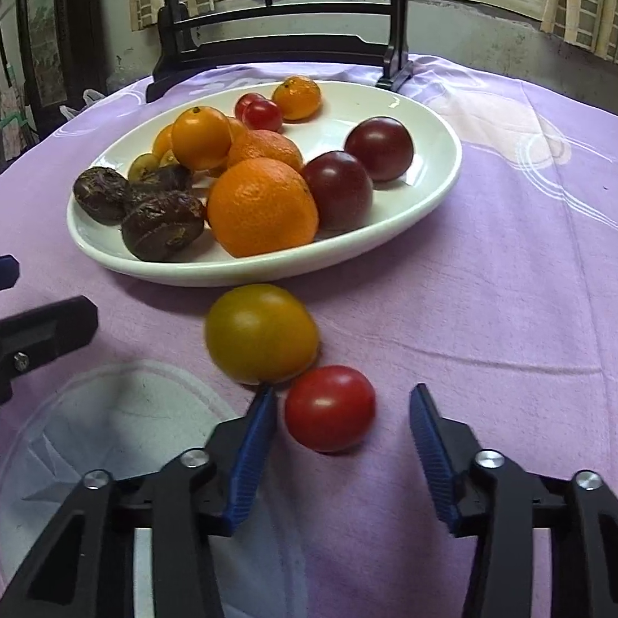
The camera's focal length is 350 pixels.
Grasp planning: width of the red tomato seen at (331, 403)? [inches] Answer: About 1.1 in.
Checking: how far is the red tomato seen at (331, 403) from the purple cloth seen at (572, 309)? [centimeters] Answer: Just about 13.4 cm.
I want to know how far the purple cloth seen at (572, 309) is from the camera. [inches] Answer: 6.0 in.
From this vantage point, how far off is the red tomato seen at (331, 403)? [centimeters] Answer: Roughly 10.2 cm.
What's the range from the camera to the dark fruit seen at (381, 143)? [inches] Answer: It's 7.0 in away.
